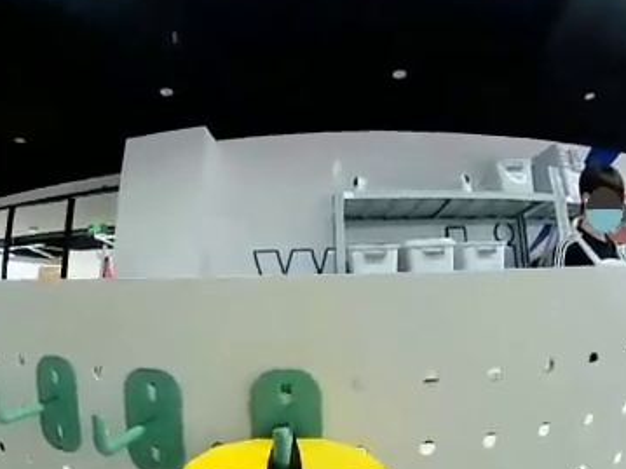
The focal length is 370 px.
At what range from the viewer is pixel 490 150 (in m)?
2.815

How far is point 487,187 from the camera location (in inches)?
97.05

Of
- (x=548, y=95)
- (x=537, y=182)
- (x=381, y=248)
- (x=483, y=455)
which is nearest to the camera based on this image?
(x=483, y=455)

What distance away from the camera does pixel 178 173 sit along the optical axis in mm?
2673

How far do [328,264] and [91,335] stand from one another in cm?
253.3

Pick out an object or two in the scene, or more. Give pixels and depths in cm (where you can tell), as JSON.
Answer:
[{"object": "pegboard", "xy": [537, 412], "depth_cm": 11.4}, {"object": "person", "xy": [598, 229]}]

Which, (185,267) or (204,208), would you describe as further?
(204,208)

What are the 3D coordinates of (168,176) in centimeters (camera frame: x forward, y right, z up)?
(266.0, -109.9, 45.7)

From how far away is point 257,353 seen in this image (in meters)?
0.124

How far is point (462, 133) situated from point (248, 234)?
2.001 metres

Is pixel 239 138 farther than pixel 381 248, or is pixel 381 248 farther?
pixel 239 138

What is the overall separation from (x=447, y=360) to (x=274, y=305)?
2.57 inches

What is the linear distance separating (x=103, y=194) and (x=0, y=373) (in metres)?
3.690

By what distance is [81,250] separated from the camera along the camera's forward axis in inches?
123.35

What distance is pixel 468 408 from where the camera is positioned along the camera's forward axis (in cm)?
11.6

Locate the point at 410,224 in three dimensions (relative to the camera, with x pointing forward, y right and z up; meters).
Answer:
(2.688, 0.728, 0.084)

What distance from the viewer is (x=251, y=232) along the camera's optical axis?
270.5 cm

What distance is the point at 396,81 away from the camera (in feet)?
8.111
